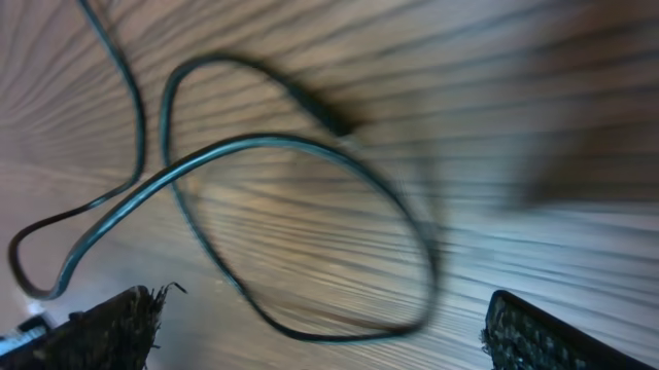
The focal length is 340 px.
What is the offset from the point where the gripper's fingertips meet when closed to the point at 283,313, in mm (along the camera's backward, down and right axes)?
(-117, 48, -27)

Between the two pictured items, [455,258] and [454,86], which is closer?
[454,86]

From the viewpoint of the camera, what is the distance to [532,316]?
0.246 ft

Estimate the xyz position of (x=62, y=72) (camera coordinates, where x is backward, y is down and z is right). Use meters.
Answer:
(-0.211, -0.071, -0.169)

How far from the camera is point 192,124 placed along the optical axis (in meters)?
0.17

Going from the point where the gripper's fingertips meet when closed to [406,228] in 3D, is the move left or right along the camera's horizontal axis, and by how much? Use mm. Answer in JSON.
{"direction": "right", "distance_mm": 32}

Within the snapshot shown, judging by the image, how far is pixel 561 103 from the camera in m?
0.09

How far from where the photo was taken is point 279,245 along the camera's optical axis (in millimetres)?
181

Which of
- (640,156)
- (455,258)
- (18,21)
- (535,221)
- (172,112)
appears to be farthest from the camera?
(18,21)

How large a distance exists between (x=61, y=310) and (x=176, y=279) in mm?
521

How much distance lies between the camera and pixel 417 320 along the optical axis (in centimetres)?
15.4

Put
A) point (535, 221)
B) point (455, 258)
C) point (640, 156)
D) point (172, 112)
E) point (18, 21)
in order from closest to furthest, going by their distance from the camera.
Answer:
point (640, 156) < point (535, 221) < point (455, 258) < point (172, 112) < point (18, 21)

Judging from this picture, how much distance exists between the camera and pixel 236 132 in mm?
157

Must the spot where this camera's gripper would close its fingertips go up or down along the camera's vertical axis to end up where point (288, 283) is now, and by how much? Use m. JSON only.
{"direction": "down", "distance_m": 0.023}

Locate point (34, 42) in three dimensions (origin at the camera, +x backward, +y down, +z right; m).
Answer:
(-0.211, -0.090, -0.186)

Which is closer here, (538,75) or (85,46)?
(538,75)

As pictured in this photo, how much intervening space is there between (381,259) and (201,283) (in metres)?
0.16

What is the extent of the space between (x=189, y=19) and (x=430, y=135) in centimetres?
11.0

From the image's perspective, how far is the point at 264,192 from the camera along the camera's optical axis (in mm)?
167

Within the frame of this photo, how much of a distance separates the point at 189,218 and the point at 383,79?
0.16m

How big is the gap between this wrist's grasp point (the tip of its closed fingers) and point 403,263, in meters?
0.06

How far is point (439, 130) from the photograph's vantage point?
10.9cm

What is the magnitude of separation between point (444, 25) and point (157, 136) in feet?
0.54

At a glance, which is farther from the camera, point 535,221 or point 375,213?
point 375,213

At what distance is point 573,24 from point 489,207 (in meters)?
0.06

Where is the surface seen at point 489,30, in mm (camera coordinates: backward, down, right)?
(-90, -42, 44)

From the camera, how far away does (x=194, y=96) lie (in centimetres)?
16.0
